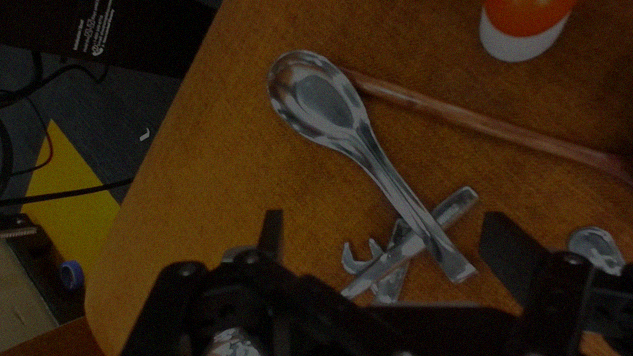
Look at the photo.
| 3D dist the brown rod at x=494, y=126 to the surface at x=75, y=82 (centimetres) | 138.9 |
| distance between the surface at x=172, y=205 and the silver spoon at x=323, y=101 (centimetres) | 16.6 |
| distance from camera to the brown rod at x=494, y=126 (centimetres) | 17.4 |
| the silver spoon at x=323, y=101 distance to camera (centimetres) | 20.8 |
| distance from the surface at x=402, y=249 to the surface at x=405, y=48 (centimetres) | 10.9 |
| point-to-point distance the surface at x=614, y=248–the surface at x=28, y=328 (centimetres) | 151.2 |
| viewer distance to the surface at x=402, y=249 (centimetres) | 19.8 |
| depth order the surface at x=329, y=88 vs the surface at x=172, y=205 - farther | surface at x=172, y=205 |
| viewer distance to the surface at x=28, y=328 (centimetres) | 115.6 |
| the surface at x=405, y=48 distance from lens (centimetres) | 19.6 |
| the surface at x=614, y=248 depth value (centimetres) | 16.1 |
